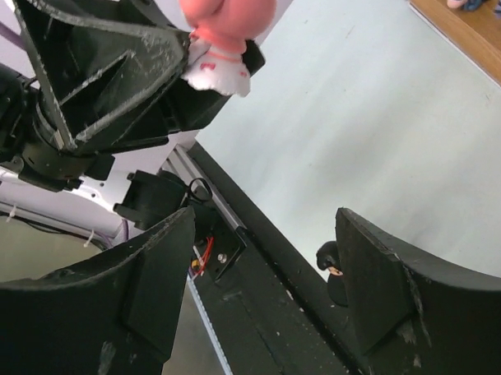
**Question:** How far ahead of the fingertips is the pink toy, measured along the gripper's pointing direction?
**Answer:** The fingertips would draw even with the pink toy after a forward move of 0.042 metres.

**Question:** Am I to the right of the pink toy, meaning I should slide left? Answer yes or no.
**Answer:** Yes

